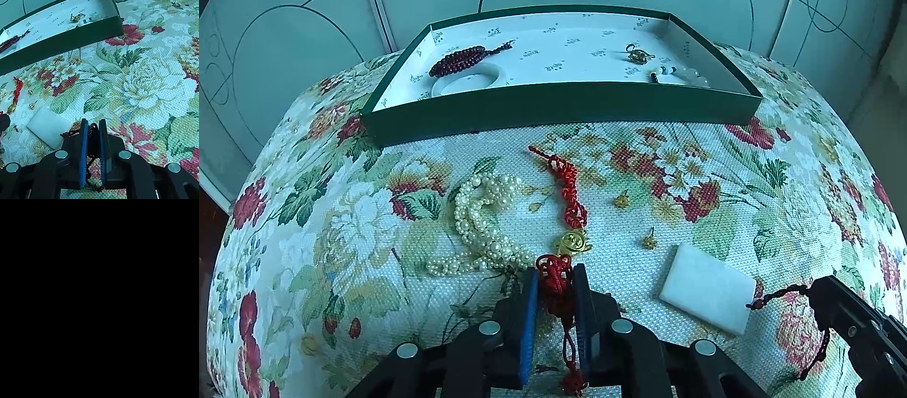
[request] quick q: the spot at x=37, y=102 under 50 centimetres from the cam? Answer yes or no.
[reply] yes
[request] Please report the distance between the lens and the spot at x=70, y=65.
[reply] 22.7 centimetres
[request] Find the distance between the spot at x=170, y=63 and the camera.
[reply] 17.5 centimetres
[request] Tell me how far it is between the spot at x=163, y=58 and the spot at x=170, y=63.
[reply] 1.3 centimetres
